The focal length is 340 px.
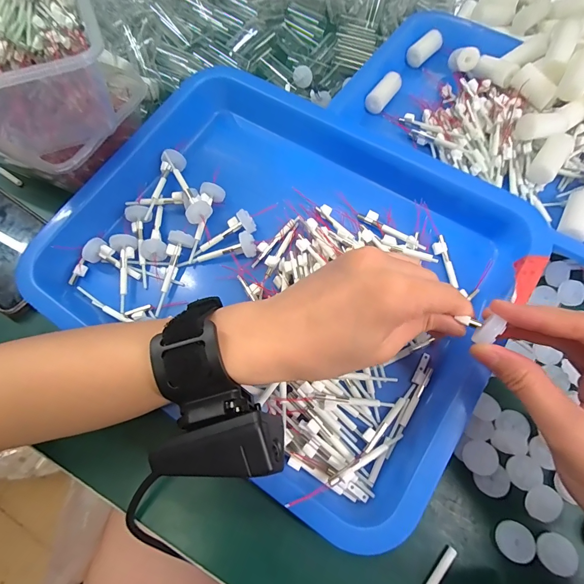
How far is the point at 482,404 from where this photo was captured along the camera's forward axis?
242mm

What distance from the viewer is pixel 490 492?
0.22 m

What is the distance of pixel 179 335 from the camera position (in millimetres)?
175

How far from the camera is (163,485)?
0.23 m

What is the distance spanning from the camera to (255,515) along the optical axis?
227 millimetres

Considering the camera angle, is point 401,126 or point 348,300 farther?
point 401,126

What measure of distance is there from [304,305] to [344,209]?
0.13 m

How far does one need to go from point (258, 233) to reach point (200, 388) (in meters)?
0.15

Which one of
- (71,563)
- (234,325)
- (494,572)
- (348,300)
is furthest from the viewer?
(71,563)

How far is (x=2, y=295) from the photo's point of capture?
0.27 m

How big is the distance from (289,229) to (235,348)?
0.14 m

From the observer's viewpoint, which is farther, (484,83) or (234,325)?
(484,83)

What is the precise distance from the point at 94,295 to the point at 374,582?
0.935 feet

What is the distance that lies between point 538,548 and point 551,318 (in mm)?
156

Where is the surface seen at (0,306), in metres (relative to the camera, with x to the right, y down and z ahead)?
(-0.229, 0.011, 0.268)

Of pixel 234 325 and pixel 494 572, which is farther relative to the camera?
pixel 494 572

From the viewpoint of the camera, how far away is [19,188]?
326 millimetres

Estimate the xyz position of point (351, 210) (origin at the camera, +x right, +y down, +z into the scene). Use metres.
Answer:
(0.050, -0.068, 0.285)

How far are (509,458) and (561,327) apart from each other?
0.12 m

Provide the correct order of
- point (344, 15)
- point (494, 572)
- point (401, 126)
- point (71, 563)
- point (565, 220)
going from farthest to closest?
point (344, 15), point (71, 563), point (401, 126), point (565, 220), point (494, 572)

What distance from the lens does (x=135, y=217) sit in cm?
28.7

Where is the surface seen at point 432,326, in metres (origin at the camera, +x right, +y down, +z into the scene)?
(0.080, 0.020, 0.194)

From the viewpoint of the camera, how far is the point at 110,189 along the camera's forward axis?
287 mm
